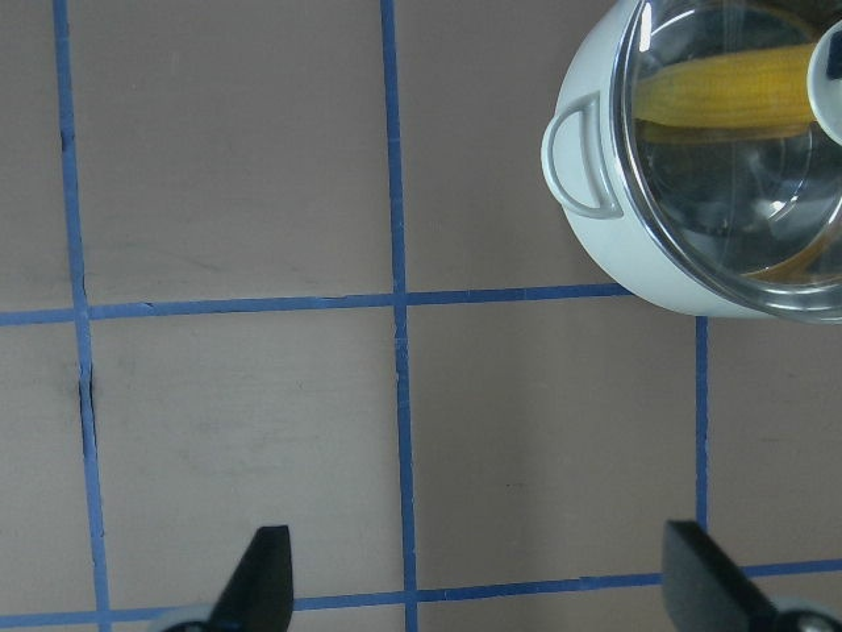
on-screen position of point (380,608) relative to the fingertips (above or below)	below
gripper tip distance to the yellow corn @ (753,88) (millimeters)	355
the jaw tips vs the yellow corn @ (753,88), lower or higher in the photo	lower
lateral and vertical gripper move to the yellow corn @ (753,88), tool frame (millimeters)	right: 194, then up: 177
